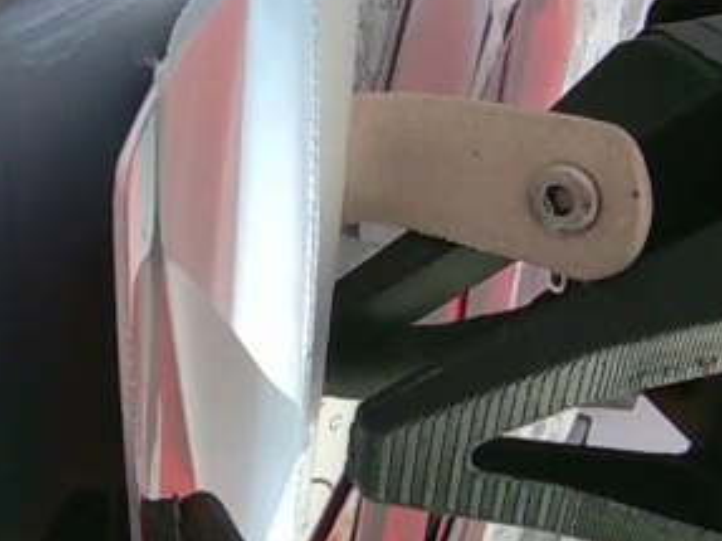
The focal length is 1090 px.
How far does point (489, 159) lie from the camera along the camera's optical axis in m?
0.155

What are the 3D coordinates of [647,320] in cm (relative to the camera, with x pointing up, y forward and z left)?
(-0.6, 15.2, -3.6)

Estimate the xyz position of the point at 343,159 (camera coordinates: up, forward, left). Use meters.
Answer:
(0.016, 0.159, 0.003)

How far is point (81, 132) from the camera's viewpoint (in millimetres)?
97

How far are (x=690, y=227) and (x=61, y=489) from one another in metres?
0.121

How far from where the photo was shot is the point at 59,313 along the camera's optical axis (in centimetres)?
10.1

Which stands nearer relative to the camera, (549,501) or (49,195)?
(49,195)

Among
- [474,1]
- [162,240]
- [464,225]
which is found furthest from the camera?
[474,1]

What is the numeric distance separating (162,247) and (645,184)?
7.0 cm

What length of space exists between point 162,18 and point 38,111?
22mm

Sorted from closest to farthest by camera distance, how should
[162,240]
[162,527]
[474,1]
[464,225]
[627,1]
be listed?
[162,527]
[162,240]
[464,225]
[474,1]
[627,1]

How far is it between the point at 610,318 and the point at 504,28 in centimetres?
12.8

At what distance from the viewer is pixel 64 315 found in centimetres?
10.2

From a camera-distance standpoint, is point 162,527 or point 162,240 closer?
point 162,527

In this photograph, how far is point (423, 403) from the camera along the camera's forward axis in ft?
0.505

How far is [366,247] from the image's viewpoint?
0.194 meters

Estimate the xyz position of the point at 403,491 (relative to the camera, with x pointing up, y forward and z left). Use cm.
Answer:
(-3.1, 16.1, -0.5)

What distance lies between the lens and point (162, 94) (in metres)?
0.105

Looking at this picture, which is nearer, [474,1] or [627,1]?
[474,1]

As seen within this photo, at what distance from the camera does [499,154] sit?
15.4 centimetres

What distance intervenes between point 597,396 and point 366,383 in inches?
1.36

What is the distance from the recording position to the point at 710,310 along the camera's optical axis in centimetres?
15.1
